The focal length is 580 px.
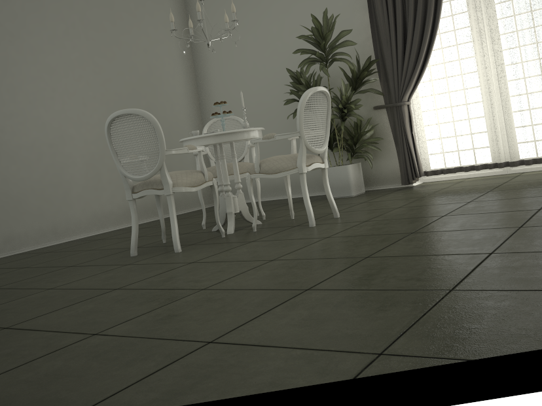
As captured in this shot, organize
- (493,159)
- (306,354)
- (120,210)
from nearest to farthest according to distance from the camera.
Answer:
1. (306,354)
2. (493,159)
3. (120,210)

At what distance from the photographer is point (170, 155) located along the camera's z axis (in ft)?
25.2

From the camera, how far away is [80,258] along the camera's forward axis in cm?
471

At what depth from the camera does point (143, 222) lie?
723 cm

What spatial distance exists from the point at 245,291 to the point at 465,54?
4440 mm

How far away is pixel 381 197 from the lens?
5.84 metres

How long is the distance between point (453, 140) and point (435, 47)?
104cm

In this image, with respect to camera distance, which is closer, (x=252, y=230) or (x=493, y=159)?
(x=252, y=230)

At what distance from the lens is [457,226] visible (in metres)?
3.42

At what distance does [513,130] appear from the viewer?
18.9 feet

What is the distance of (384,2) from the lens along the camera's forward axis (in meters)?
6.15

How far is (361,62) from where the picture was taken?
6.69m

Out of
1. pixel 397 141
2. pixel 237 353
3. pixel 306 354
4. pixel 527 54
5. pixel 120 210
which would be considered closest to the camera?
pixel 306 354

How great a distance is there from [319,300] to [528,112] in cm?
439

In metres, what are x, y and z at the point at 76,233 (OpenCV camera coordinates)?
(-2.12, 0.33, 6.47)

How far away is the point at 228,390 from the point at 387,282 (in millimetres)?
1030

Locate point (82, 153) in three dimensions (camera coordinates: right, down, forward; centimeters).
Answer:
(-213, -56, 657)

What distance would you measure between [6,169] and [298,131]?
10.6ft

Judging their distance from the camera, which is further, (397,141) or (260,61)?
(260,61)

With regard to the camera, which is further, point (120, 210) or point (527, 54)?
point (120, 210)

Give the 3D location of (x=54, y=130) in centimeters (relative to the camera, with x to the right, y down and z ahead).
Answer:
(-234, -79, 630)

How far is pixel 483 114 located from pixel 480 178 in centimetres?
70

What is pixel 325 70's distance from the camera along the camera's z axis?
235 inches
